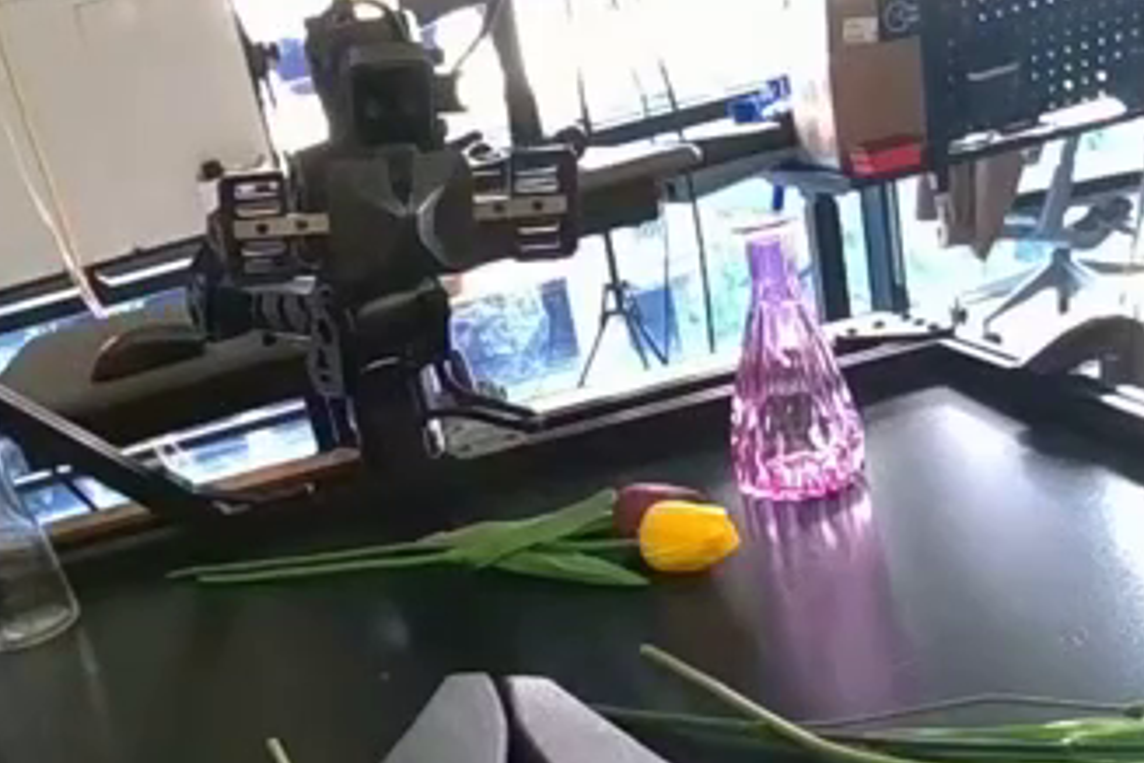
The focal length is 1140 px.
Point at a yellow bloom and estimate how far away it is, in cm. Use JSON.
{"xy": [687, 533], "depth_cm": 55.1}
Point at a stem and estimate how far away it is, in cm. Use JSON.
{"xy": [827, 750], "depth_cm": 38.7}
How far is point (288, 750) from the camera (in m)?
0.491
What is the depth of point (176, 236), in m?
3.276
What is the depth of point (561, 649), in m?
0.518
